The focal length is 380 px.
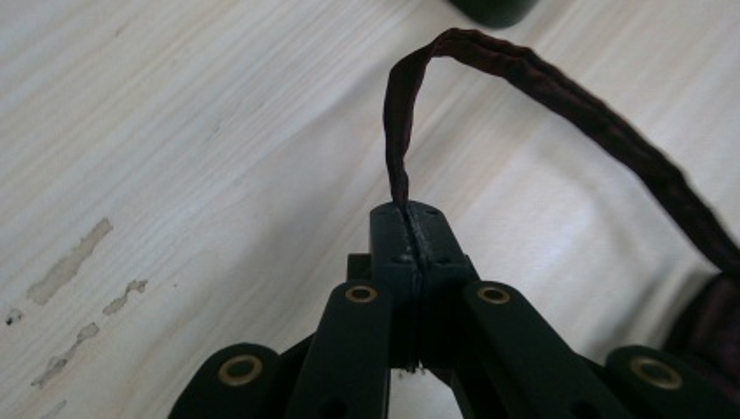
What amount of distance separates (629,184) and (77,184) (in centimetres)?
22.7

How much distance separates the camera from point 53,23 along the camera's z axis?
0.153m

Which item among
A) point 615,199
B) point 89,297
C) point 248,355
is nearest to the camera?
point 248,355

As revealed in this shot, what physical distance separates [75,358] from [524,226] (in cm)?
18.0

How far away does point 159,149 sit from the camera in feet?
0.491

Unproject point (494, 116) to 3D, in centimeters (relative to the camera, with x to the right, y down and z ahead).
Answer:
(5.3, -4.0, 16.2)

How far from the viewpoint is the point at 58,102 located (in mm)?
149

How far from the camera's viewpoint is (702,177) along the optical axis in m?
0.167

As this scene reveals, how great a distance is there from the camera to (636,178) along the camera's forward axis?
0.539 feet

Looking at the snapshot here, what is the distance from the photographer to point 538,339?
0.202ft

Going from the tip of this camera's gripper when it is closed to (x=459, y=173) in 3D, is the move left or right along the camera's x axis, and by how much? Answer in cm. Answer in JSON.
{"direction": "right", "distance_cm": 2.8}

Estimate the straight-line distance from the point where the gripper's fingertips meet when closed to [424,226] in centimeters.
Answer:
1.1

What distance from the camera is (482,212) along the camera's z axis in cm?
15.7

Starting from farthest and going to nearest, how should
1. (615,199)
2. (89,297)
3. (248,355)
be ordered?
(615,199) → (89,297) → (248,355)

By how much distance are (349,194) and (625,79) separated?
0.444 ft

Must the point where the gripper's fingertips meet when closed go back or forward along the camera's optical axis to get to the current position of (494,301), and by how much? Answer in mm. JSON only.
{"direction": "back", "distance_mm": 40}

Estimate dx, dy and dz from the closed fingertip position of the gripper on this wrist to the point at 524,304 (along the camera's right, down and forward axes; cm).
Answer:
(2.0, 1.1, -4.1)

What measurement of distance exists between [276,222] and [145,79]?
79 mm

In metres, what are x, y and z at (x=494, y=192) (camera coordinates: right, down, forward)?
(0.052, -0.007, 0.158)

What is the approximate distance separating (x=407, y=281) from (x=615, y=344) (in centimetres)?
12.3

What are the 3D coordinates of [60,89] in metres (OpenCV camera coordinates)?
(-0.124, -0.048, 0.150)

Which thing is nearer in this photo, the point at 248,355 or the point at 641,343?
the point at 248,355

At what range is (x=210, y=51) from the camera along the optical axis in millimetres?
156

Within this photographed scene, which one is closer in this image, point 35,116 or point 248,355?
point 248,355

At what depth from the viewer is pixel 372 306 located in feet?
0.236

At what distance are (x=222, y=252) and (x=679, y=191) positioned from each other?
0.635 feet

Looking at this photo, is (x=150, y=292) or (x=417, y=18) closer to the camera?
(x=150, y=292)
